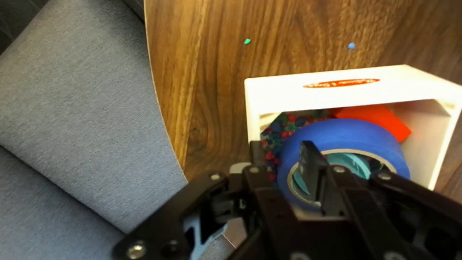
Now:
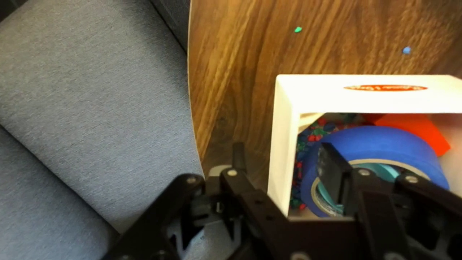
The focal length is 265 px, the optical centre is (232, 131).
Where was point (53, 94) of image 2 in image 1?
[56, 118]
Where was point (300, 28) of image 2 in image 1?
[249, 40]
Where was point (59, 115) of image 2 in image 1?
[65, 137]
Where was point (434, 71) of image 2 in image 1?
[381, 61]
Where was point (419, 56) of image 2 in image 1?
[364, 49]
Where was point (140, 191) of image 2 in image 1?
[151, 201]
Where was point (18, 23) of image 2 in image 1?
[15, 56]
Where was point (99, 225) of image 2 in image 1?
[117, 238]
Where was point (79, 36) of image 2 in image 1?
[73, 60]
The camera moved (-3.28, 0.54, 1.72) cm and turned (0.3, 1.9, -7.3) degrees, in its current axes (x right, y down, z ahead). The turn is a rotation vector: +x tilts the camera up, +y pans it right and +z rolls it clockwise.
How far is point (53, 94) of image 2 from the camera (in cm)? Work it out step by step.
Match in image 1: (56, 118)
Lens distortion: small
With the camera's turn undone = (56, 118) rotated by (-0.3, -1.9, 7.3) degrees = (46, 96)
Parallax in x = 46 − 53 = -7 px, too small to triangulate
Estimated depth ≈ 83.8 cm
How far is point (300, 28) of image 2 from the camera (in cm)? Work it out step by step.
Match in image 1: (249, 40)
Lens distortion: small
With the camera's turn undone = (249, 40) rotated by (-0.3, -1.9, 7.3) degrees = (251, 44)
Parallax in x = 251 − 300 = -49 px
Pixels from centre = 251 − 232 = 19 px
Depth = (focal length × move right − pixels from centre × move ahead) ÷ parallax = (265 × (-3.28) − 19 × 1.72) ÷ (-49) = (-869.2 − 32.68) ÷ (-49) = -901.88 ÷ (-49) = 18.4 cm
